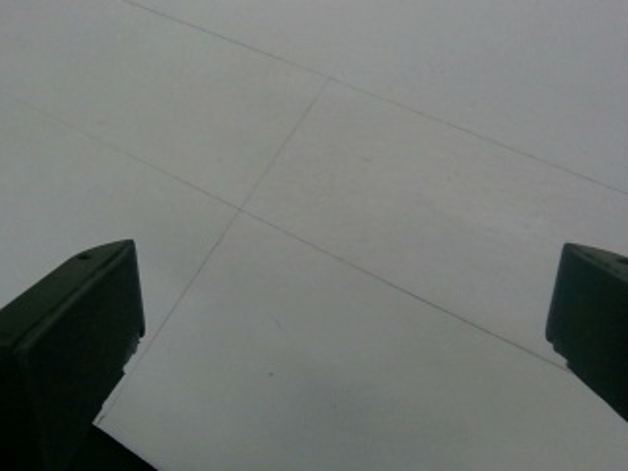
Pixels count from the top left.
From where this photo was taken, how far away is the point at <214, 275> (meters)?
About 0.193 m
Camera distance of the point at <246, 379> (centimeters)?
About 17.6 cm
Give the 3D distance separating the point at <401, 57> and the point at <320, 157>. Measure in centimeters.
About 8.1 cm
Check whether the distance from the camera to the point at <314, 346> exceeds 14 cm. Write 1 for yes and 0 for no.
1
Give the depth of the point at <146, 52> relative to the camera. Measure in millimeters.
About 250 mm
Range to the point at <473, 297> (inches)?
About 7.4 in
